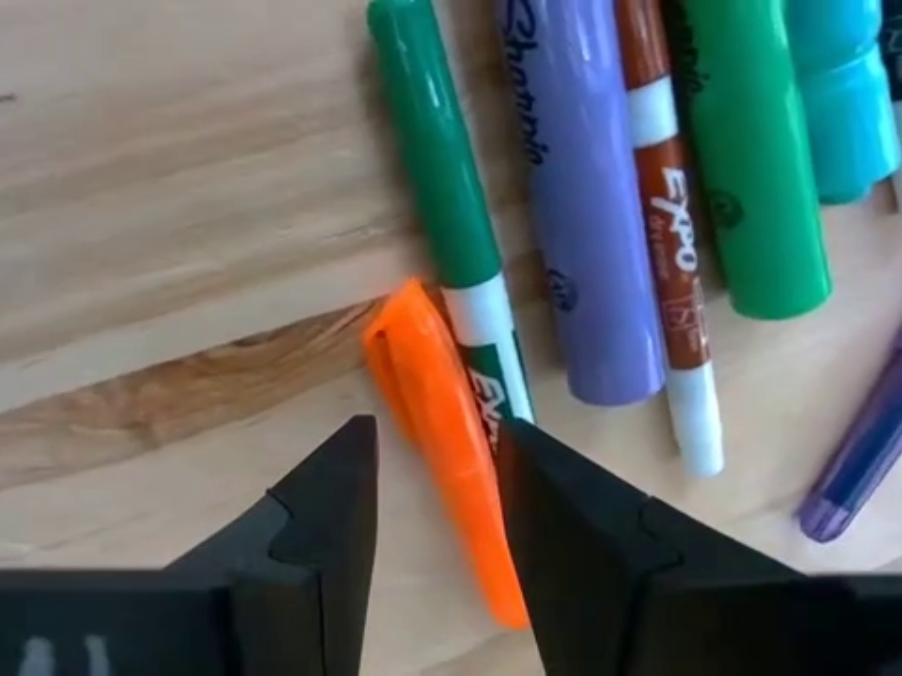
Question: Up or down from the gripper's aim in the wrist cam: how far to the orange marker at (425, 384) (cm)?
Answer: up: 0.8cm

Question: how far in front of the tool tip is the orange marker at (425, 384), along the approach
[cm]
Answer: around 1.1cm

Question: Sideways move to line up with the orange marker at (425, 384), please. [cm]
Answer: left: 0.4cm

